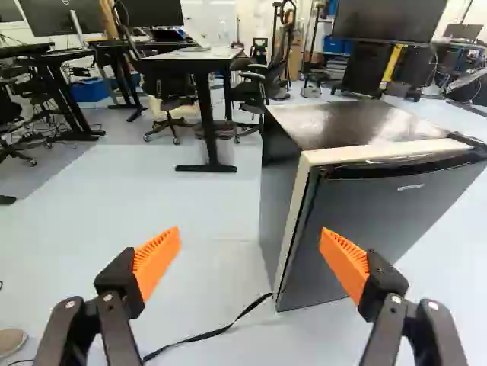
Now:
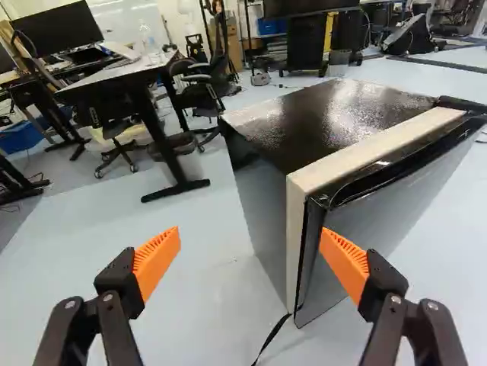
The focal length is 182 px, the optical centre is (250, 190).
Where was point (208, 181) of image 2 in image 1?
[235, 168]
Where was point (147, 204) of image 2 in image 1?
[178, 174]
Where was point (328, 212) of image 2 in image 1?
[322, 179]
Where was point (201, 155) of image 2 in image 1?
[236, 146]
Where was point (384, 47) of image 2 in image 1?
[447, 90]
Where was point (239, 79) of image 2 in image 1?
[290, 87]
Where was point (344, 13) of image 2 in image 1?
[412, 47]
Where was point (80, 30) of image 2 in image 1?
[166, 11]
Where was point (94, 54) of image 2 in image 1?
[172, 36]
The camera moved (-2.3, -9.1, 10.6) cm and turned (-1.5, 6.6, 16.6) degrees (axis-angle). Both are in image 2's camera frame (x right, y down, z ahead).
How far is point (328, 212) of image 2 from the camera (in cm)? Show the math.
In image 1: (322, 179)
Lens distortion: small
Without the rotation = (322, 179) rotated by (1.5, -6.6, -16.6) degrees = (293, 158)
Shift in y = 158 - 212 = -54 px
Pixels from centre = 158 - 190 = -32 px
Depth = (focal length * move down - pixels from centre * move ahead) / shift = (182 * (-9.1) - (-32) * 10.6) / (-54) = (-1656.2 - (-339.2)) / (-54) = -1317 / (-54) = 24.4 cm
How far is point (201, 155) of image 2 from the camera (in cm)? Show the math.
In image 1: (236, 146)
Lens distortion: small
Without the rotation = (236, 146) rotated by (1.5, -6.6, -16.6) degrees = (202, 149)
Shift in y = 149 - 155 = -6 px, too small to triangulate
Depth ≈ 191.1 cm
